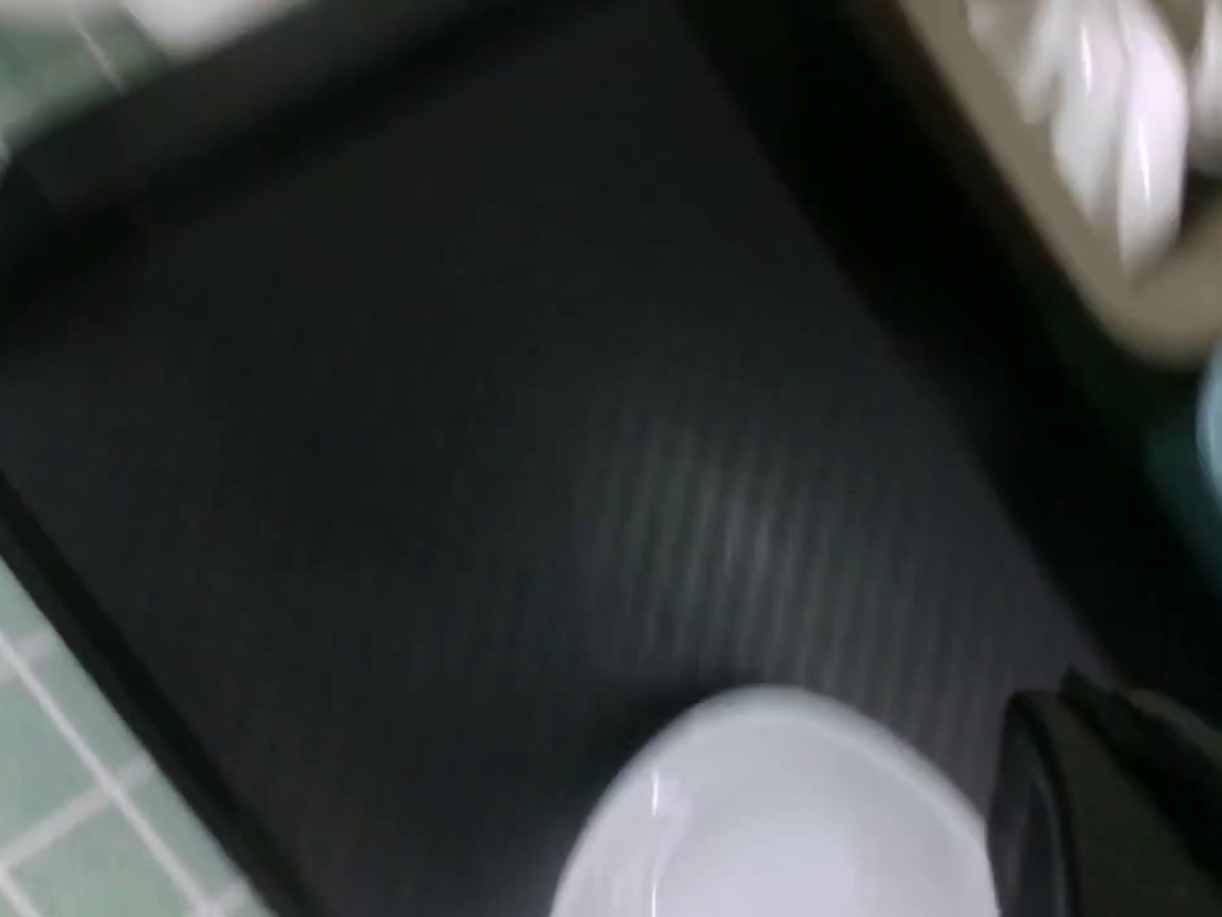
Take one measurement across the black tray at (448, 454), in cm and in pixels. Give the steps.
True size ≈ 25.8 cm
Opposite edges: (129, 720), (831, 264)
Size in pixels = √((831 - 129)² + (720 - 264)²) = 837 px
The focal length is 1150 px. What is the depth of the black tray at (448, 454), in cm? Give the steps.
Depth = focal length × true size / size in pixels = 1150 × 25.8 / 837 = 35.4 cm
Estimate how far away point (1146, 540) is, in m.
0.395
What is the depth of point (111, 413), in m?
0.340
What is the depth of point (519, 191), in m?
0.364
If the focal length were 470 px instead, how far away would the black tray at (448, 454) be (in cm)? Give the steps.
Depth = focal length × true size / size in pixels = 470 × 25.8 / 837 = 14.5 cm
